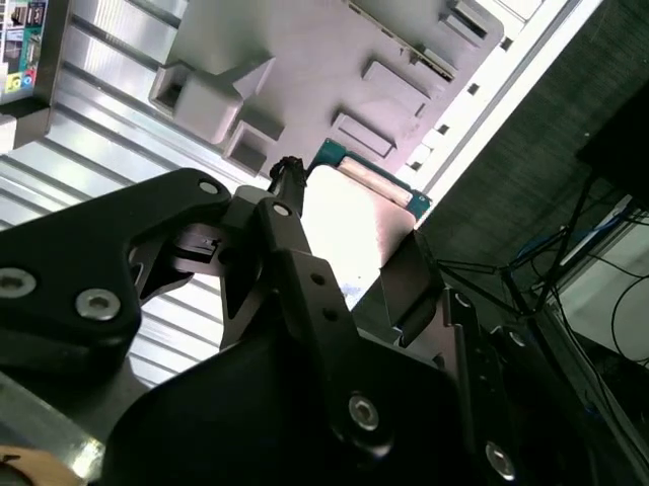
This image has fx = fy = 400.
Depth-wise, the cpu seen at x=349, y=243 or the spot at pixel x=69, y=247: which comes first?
the spot at pixel x=69, y=247
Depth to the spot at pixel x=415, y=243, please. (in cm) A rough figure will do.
around 15 centimeters
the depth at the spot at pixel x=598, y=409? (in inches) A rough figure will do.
around 39 inches
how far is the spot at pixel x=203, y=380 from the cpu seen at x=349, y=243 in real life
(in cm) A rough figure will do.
around 10 centimeters
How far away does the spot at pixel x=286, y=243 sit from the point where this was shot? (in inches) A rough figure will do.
around 4 inches
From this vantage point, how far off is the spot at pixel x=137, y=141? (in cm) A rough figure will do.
around 37 centimeters
